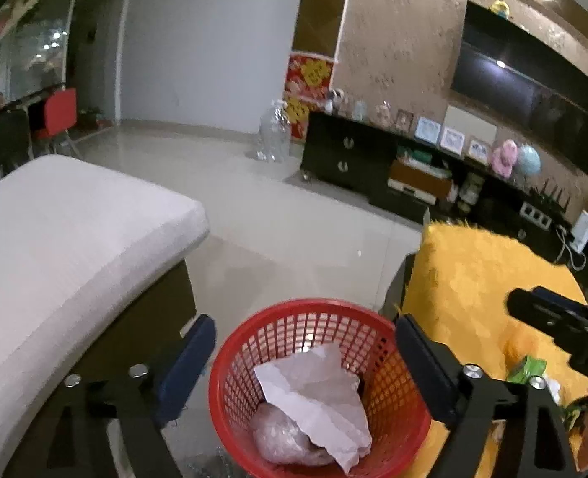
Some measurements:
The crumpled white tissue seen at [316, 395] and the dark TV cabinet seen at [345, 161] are 49in apart.
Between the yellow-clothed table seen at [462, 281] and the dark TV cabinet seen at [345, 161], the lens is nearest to the yellow-clothed table.
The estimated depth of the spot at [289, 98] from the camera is 65in.
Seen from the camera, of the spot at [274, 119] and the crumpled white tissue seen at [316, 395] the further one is the spot at [274, 119].
